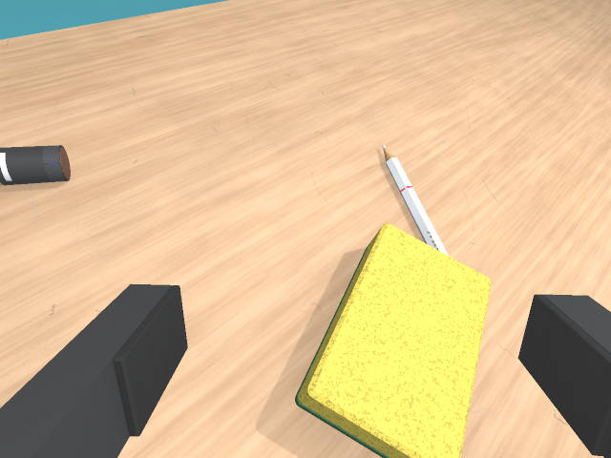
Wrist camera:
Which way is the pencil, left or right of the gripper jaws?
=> Right.
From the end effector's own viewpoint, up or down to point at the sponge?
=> Down.
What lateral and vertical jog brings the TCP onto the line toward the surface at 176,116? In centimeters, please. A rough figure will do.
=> Left 10 cm, up 5 cm.
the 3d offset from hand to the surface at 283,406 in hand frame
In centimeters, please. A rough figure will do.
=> Left 2 cm, down 6 cm, forward 3 cm.
